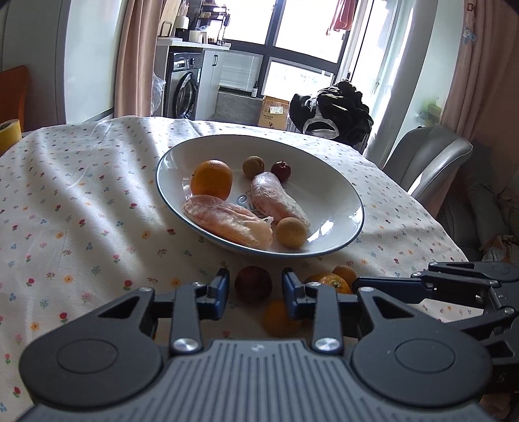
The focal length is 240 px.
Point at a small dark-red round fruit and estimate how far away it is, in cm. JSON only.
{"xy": [253, 282], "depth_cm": 15.7}
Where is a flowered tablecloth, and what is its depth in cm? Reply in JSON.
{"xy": [81, 208], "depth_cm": 18.4}
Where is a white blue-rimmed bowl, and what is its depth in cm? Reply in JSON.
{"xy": [328, 182], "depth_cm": 27.9}
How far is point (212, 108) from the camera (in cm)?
248.5
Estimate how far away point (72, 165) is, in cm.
24.4
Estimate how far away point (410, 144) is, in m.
1.019
